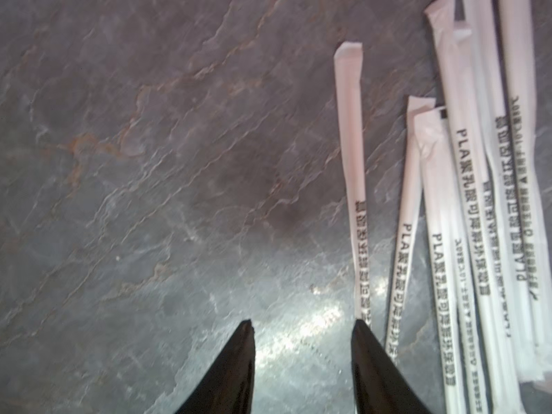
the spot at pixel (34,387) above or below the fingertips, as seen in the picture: below
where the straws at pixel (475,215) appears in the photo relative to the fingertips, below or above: above
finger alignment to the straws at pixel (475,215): 0.10 metres to the right, then 0.02 metres up
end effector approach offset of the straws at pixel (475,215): 0.06 metres
